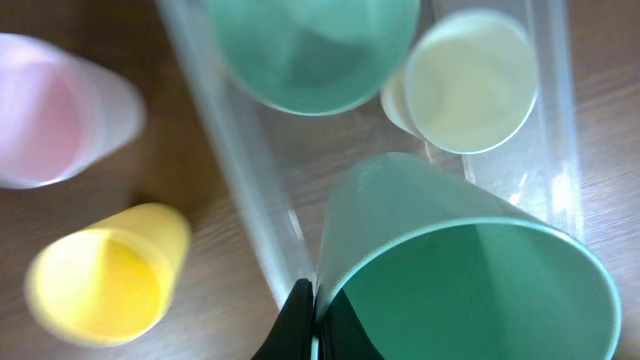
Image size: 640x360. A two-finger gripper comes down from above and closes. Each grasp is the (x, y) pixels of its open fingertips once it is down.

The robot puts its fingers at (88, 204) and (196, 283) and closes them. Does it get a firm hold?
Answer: Yes

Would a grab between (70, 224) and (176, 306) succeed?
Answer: Yes

